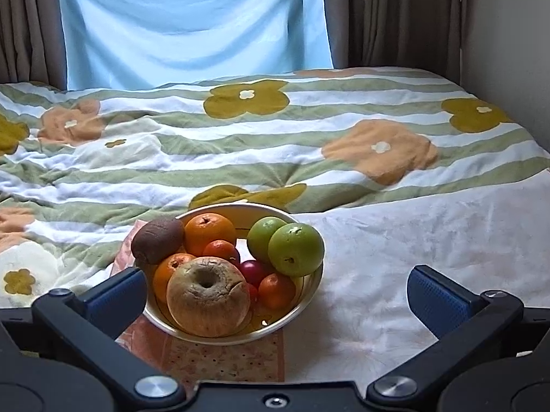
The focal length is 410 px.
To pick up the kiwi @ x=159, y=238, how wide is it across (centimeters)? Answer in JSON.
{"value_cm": 4.2}
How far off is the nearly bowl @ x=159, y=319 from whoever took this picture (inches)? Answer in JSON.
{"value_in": 14.2}
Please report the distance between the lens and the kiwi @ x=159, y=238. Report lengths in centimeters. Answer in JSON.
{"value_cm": 40.7}
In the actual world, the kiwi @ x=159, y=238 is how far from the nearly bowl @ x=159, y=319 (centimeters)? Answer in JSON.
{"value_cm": 8.6}
